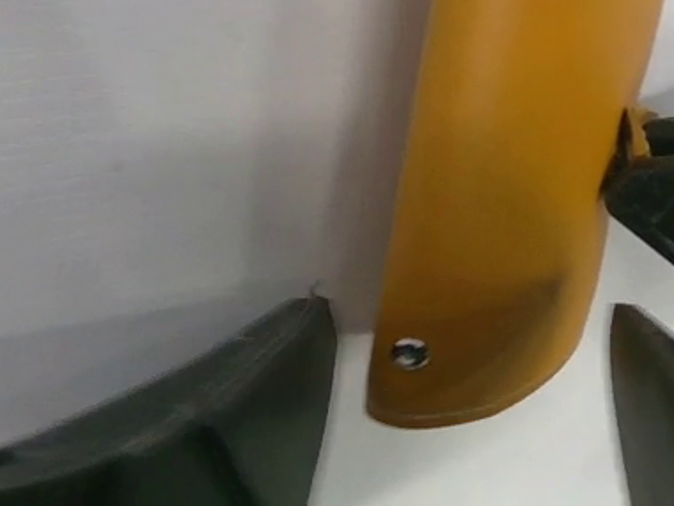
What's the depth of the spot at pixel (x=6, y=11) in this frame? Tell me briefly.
Looks like 11.9 cm.
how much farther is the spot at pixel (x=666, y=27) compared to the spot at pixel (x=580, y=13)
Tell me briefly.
By about 5.2 cm.
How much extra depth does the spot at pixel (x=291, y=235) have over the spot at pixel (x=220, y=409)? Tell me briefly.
5.9 cm farther.
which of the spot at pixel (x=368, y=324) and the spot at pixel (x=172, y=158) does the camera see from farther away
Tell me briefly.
The spot at pixel (x=368, y=324) sits farther back.
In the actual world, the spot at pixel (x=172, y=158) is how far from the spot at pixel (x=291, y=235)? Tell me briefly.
The distance is about 2.8 cm.
